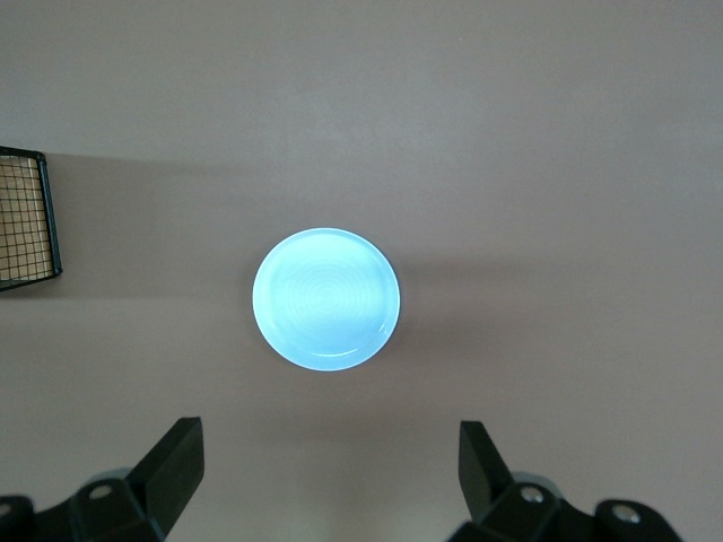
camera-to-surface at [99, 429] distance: 60.3 centimeters
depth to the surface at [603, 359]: 57.0 centimeters
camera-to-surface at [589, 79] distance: 51.0 centimeters
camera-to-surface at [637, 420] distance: 58.4 centimeters
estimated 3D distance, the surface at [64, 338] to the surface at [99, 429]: 13.7 centimeters
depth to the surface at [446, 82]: 51.4 centimeters
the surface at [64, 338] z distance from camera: 58.0 centimeters
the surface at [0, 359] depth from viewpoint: 58.7 centimeters
